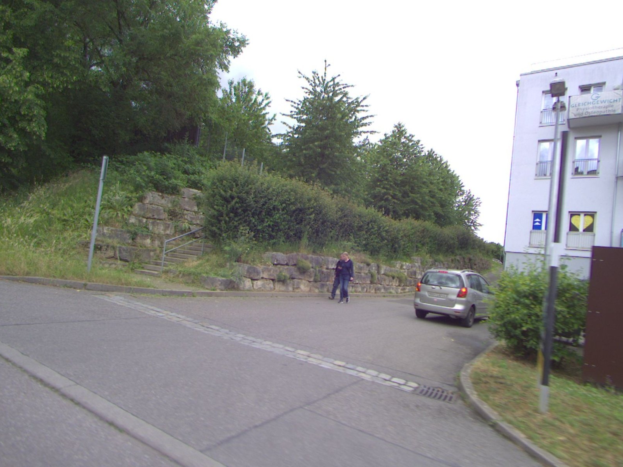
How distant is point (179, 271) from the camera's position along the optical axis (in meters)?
11.3

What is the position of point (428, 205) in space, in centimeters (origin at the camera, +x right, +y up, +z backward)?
(1087, 247, -3536)

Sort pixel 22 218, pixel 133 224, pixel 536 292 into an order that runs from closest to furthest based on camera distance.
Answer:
pixel 536 292 → pixel 22 218 → pixel 133 224

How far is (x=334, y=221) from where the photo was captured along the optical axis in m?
17.6

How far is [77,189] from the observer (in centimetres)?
1317

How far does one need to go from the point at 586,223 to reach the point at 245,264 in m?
21.9

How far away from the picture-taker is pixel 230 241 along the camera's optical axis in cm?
1226

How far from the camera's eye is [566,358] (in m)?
7.20

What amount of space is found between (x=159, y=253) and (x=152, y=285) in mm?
4318

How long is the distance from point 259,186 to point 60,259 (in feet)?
19.5

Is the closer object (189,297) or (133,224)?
(189,297)

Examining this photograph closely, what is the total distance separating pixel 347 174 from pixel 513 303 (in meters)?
20.2

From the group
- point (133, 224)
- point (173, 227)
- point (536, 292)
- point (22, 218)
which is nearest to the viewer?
point (536, 292)

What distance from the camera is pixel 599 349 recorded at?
5.82 metres

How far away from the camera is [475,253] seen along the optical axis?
132 feet

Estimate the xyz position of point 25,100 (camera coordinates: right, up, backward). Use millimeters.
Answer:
(-9596, 4288, -13323)

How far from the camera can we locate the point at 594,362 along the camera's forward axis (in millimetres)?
5818

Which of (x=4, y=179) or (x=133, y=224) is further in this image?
(x=4, y=179)

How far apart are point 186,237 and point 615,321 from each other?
12978mm

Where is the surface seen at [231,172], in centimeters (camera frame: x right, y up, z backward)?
(-256, 186, -1240)

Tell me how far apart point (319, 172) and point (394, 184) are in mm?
12728

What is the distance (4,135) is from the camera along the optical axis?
1308 cm

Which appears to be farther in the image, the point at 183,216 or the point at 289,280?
the point at 183,216
